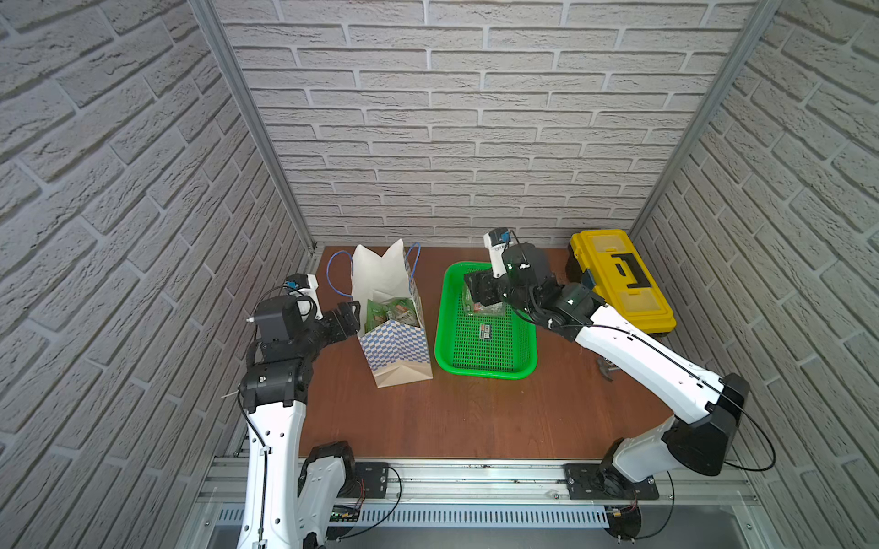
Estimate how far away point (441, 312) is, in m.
0.937
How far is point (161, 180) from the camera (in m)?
0.613
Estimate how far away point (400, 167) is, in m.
1.021
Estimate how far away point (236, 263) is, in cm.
84.0
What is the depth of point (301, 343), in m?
0.553
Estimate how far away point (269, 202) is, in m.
1.002
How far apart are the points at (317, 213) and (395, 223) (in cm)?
27.4
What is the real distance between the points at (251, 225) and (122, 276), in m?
0.388
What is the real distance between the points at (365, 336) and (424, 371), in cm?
24.7
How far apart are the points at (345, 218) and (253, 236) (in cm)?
32.7
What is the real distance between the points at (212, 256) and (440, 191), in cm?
65.0
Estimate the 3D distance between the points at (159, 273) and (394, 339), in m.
0.461
